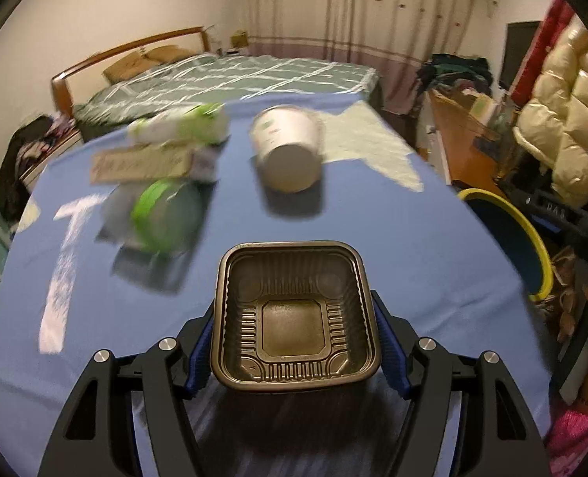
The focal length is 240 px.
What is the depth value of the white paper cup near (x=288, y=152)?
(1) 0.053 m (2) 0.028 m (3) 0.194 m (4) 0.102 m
(3)
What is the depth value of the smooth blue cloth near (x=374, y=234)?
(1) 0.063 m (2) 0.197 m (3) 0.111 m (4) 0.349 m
(2)
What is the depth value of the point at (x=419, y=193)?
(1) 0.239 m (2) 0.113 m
(1)
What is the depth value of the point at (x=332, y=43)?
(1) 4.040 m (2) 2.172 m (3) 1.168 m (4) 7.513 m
(2)
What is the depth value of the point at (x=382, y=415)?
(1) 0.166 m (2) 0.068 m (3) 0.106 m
(3)
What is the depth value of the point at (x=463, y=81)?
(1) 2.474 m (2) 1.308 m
(2)
